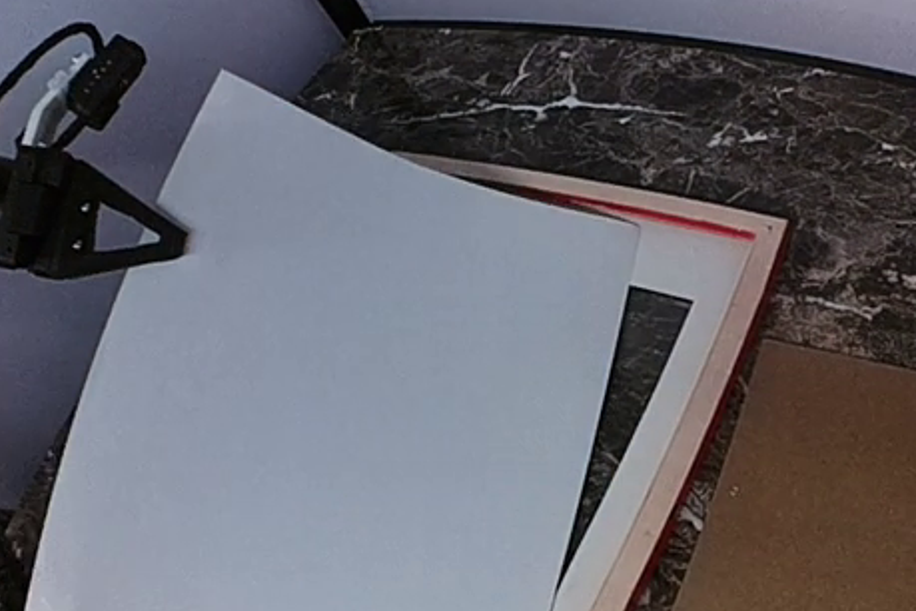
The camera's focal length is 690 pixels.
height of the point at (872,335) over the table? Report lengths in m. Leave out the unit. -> 0.000
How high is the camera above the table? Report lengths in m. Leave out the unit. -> 0.354
